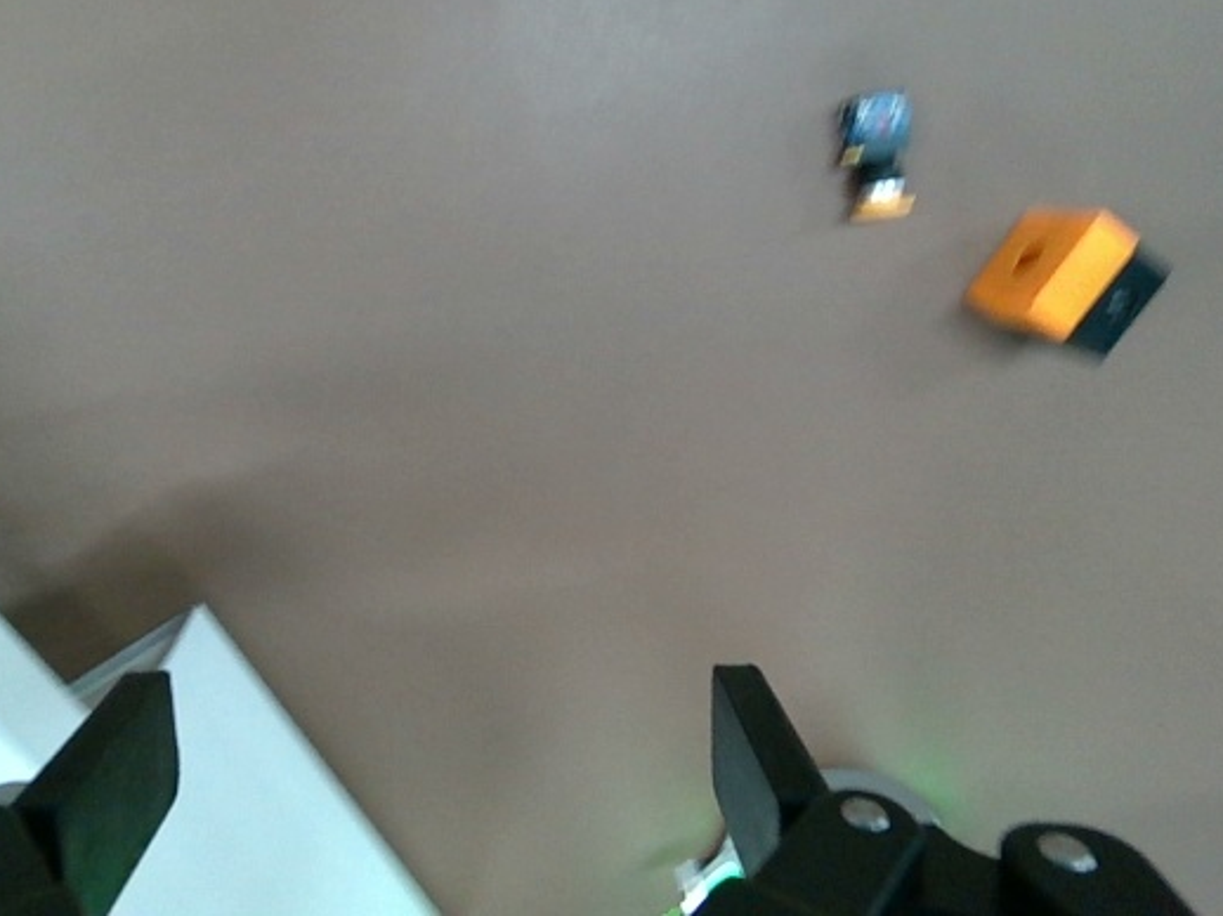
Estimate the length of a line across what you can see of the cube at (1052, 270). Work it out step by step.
Actual span ≈ 9.3 cm
Opposite edges: (1008, 236), (1126, 327)
Span in pixels = √((1126 - 1008)² + (327 - 236)²) = 149 px
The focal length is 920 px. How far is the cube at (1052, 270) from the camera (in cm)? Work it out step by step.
Depth = focal length × actual span / span in pixels = 920 × 9.3 / 149 = 57.4 cm
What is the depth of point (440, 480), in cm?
64.3
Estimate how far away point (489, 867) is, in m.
0.703
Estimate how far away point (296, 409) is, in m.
0.627
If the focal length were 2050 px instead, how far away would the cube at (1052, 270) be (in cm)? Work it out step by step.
Depth = focal length × actual span / span in pixels = 2050 × 9.3 / 149 = 128.0 cm
